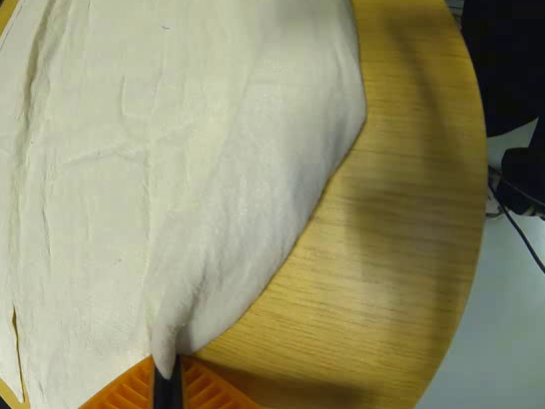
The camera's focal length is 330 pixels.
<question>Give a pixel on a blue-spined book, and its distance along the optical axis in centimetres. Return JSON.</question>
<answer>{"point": null, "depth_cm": null}</answer>
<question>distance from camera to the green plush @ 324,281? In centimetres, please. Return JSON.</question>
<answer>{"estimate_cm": null}</answer>
